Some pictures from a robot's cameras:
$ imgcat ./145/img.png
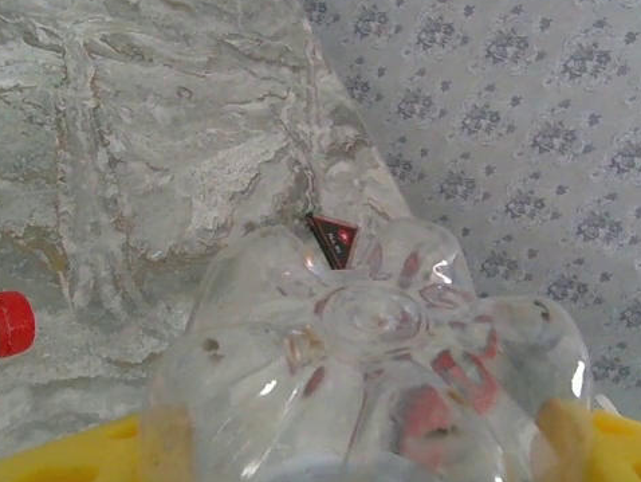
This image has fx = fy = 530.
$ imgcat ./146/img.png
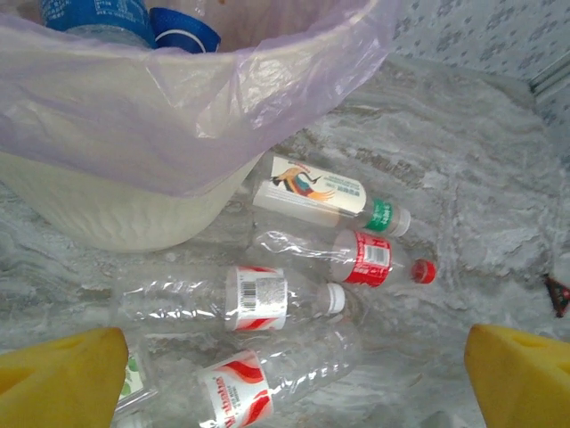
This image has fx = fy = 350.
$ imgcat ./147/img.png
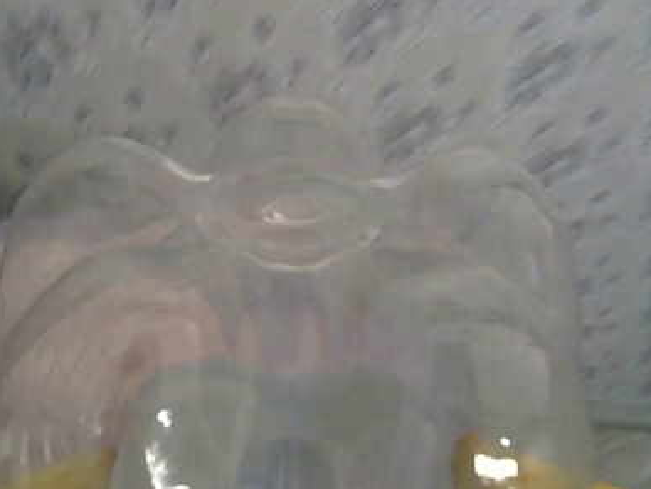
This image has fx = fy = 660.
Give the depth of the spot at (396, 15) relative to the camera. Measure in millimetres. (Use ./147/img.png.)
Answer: Roughly 367 millimetres.
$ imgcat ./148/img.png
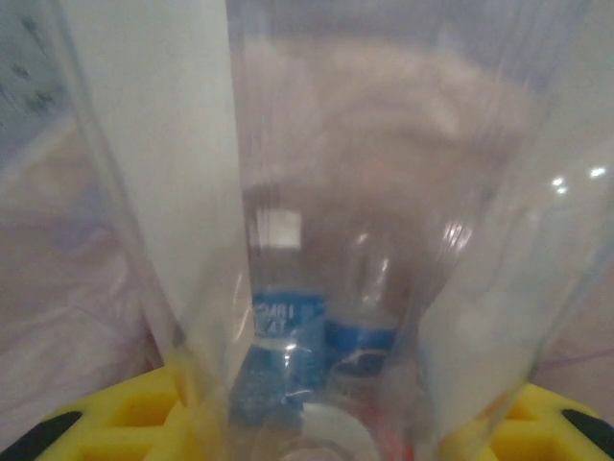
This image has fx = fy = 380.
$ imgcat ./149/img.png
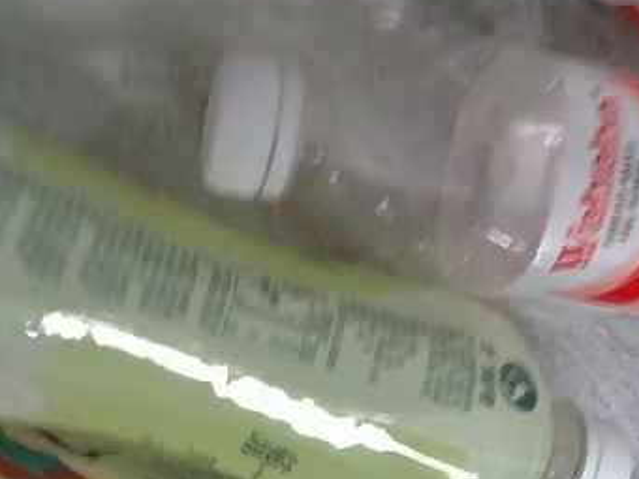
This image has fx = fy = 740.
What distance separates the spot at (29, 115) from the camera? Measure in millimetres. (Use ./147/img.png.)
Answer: Looks like 377 millimetres.
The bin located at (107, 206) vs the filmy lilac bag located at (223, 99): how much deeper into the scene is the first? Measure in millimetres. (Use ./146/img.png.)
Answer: It's 107 millimetres farther away.
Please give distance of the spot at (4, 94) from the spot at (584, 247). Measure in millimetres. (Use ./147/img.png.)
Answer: Close to 451 millimetres.
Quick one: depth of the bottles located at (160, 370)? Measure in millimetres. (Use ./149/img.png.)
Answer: Depth: 146 millimetres.
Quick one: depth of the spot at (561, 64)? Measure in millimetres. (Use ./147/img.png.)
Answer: 411 millimetres or so.
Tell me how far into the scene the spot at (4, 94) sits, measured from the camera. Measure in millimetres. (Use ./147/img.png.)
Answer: Approximately 364 millimetres.
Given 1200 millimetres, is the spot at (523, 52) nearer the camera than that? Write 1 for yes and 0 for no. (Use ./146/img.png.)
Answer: 1
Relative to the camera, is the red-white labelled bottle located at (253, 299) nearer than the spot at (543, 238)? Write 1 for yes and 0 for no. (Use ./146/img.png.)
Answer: 1
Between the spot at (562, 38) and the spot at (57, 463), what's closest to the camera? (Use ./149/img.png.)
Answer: Should be the spot at (57, 463).
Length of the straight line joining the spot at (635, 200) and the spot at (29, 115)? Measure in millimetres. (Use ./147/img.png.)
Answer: approx 438 millimetres
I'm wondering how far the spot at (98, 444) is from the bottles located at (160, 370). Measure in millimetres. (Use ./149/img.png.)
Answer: Straight line: 23 millimetres.
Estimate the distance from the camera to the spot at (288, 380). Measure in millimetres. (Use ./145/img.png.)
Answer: The spot at (288, 380) sits about 78 millimetres away.
